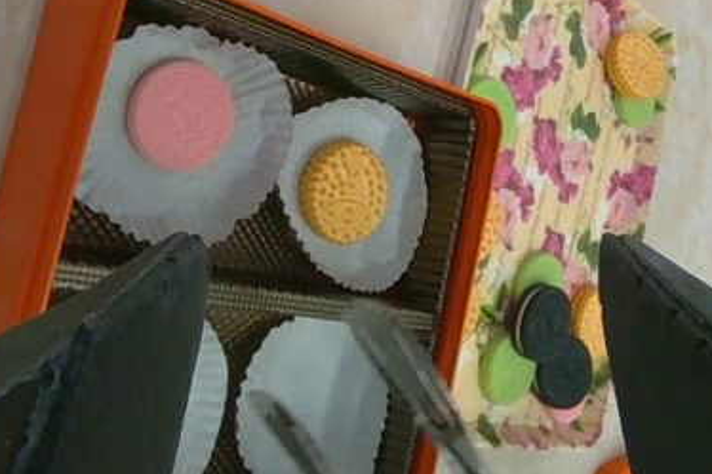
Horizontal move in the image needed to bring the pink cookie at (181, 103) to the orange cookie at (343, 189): right.
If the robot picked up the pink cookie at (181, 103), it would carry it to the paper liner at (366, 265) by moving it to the right in the frame.
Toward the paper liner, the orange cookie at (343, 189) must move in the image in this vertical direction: down.
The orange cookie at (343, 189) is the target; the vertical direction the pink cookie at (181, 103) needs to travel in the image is down.
